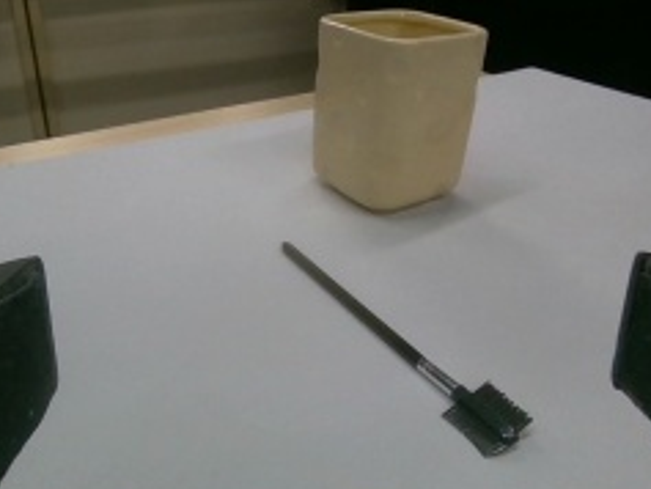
How wide must the gripper open to fit around the cream square cup at pixel (396, 108), in cm? Leave out the unit.
Answer:
9.9
farther from camera: the thin black brow brush at pixel (407, 350) or the cream square cup at pixel (396, 108)?
Answer:
cream square cup
For the log: distance between the cream square cup at pixel (396, 108) and the thin black brow brush at pixel (407, 350), in cm? Leave out the unit.
Answer:
14.5
